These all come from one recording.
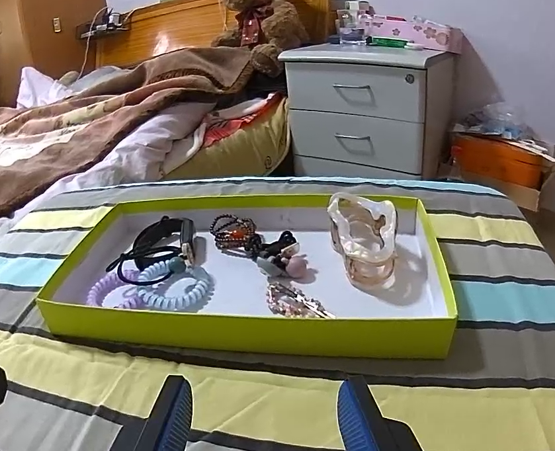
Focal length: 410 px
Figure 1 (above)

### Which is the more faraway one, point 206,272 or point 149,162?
Point 149,162

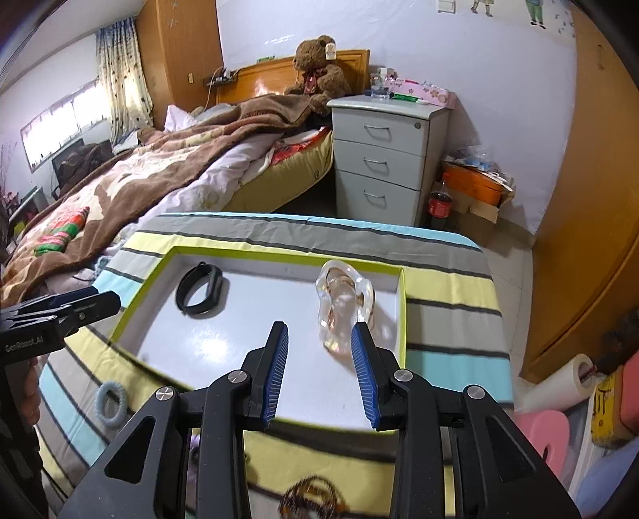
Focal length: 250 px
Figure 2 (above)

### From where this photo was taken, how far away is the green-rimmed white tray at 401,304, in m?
0.204 metres

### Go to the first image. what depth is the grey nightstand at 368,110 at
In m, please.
1.008 metres

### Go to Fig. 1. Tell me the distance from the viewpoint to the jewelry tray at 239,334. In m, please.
0.228 metres

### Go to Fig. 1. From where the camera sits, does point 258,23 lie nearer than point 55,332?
No

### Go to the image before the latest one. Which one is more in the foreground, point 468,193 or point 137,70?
Point 468,193

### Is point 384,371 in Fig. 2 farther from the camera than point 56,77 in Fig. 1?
No

